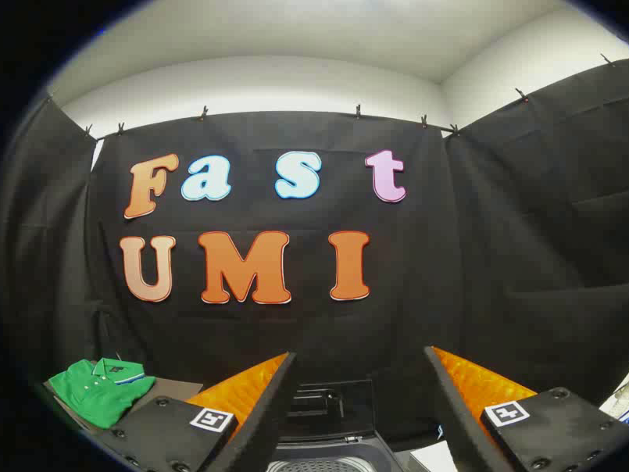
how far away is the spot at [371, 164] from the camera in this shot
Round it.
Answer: Somewhere near 1.2 m.
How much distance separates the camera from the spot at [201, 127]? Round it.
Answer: It's about 1.3 m away.
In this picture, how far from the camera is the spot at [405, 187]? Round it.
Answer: The spot at [405, 187] sits about 1.2 m away.
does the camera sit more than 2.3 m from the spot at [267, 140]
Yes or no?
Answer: no
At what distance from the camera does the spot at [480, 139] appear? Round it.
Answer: About 1.1 m from the camera.
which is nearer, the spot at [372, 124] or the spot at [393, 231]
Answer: Pretty sure it's the spot at [393, 231].
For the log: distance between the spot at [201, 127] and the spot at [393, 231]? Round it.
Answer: Somewhere around 1.3 m.
